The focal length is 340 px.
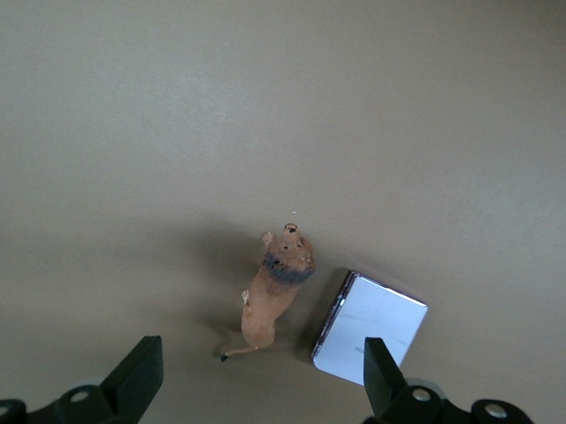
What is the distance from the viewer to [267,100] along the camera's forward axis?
266mm

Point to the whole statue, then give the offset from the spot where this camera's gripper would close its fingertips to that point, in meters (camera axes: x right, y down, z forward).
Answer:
[275, 295], offset (0.004, -0.009, 0.063)

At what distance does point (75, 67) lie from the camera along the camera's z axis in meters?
0.246

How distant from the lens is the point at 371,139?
28.0 centimetres

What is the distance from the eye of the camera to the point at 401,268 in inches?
11.67

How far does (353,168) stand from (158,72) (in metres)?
0.166

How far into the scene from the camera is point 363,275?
0.939 ft

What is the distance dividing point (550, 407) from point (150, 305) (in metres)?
0.391

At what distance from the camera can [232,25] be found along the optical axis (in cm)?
25.6

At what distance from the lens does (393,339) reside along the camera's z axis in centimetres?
28.8

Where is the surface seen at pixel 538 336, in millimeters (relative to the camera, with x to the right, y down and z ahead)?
(240, 115, 324)

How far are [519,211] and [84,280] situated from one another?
372mm

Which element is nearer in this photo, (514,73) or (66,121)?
(66,121)

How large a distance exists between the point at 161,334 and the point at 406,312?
20.3 cm

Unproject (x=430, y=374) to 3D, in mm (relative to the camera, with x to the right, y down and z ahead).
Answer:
(133, 146, 313)

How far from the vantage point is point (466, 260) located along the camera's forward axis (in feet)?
0.997

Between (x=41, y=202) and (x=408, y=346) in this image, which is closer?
(x=41, y=202)
